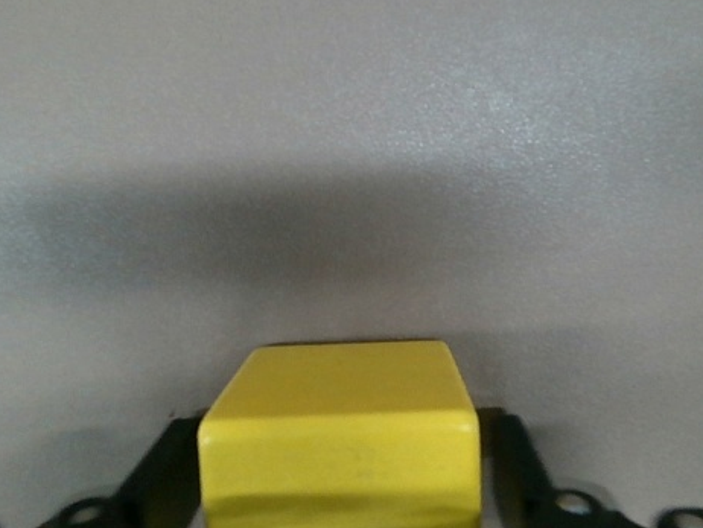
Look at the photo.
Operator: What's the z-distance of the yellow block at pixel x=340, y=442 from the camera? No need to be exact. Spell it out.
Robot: one hundred two millimetres
